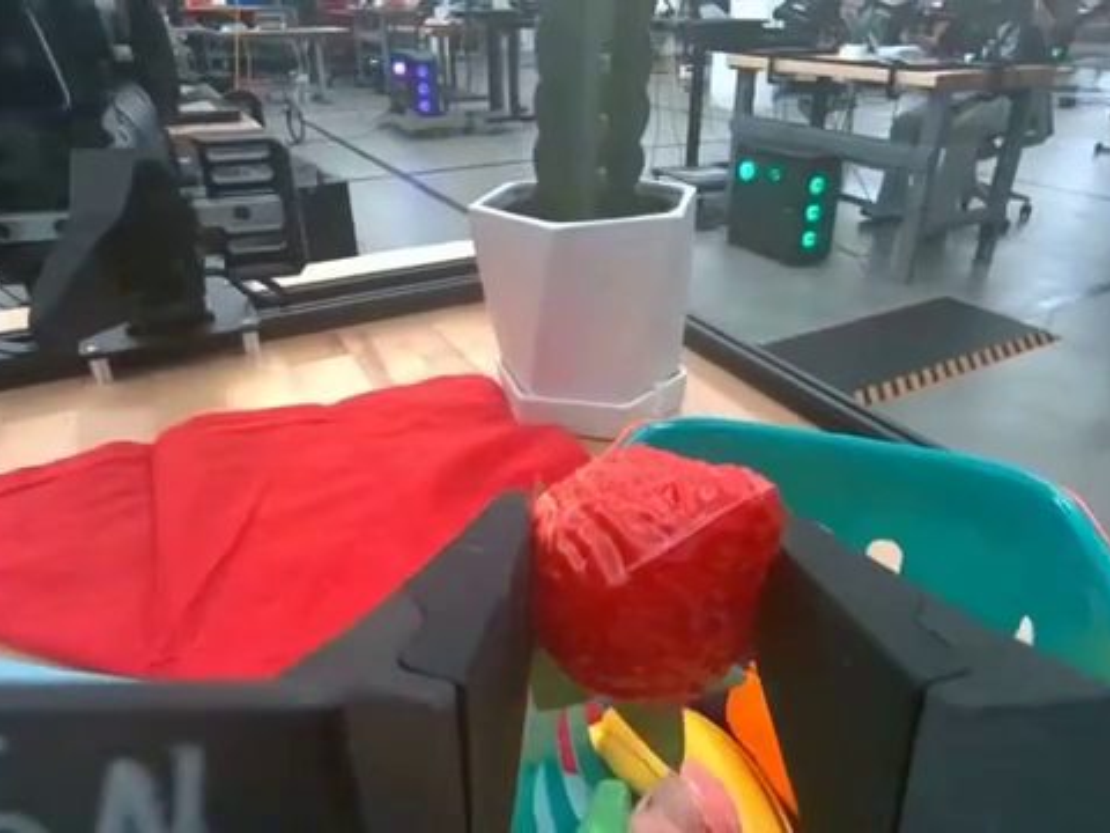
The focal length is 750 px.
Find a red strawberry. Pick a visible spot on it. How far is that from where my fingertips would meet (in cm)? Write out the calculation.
Where the fingertips would meet: pixel (645, 538), depth ~ 10.9 cm
Red strawberry: pixel (653, 570), depth ~ 8.7 cm
Forward = object depth - fingertip depth = 8.7 - 10.9 = -2.2 cm
Right of the fingertips ~ -0.1 cm
Down from the fingertips ~ 0.0 cm
Straight-line distance = sqrt(forward**2 + right**2 + down**2) = sqrt((-2.2)**2 + (-0.1)**2 + 0.0**2) = 2.2 cm
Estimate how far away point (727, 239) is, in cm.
381.9
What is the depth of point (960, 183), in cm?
342.8
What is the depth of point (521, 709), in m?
0.083
